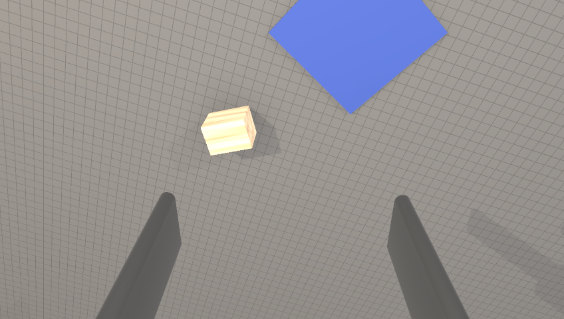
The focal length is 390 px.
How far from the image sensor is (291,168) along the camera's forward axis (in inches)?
14.93

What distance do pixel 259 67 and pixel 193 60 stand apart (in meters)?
0.06

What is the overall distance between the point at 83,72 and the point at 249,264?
259mm

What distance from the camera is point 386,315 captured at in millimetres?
475

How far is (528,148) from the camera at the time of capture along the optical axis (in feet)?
1.15

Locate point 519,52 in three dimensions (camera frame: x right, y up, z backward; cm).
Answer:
(18.7, 8.4, -31.1)

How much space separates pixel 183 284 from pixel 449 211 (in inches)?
12.27

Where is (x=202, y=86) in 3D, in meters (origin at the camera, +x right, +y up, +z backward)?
(-0.069, 0.064, -0.343)

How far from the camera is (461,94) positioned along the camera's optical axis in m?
0.33

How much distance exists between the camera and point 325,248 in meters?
0.43

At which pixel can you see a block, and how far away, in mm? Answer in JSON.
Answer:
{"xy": [229, 130], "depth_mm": 329}

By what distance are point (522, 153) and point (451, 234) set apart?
0.350 ft

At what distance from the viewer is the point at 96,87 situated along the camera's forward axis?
0.35 m

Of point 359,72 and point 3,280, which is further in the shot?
point 3,280

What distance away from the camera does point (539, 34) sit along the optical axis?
11.93 inches

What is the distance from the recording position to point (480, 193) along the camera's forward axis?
1.243ft

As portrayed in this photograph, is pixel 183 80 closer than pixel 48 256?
Yes

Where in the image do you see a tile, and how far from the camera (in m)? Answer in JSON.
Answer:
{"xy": [356, 42], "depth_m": 0.313}
